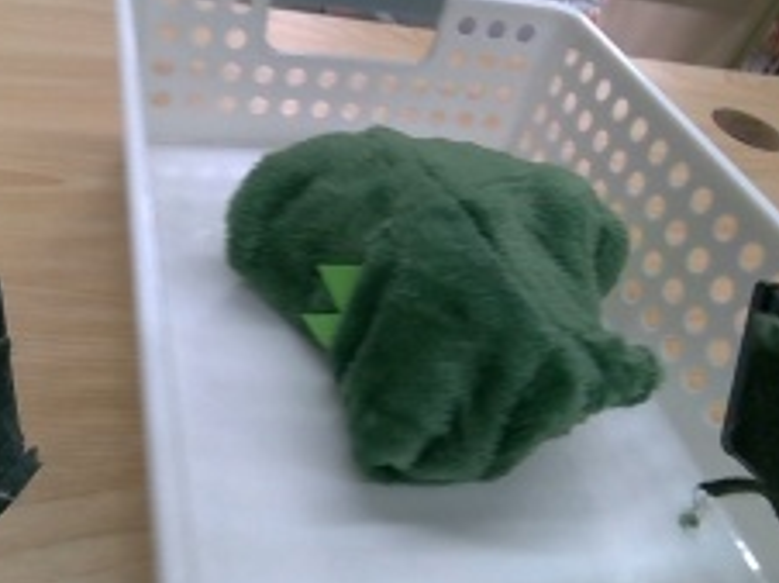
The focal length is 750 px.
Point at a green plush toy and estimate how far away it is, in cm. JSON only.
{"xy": [432, 250], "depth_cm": 22.0}
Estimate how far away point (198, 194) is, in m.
0.32
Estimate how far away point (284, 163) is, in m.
0.27
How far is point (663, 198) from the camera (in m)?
0.29
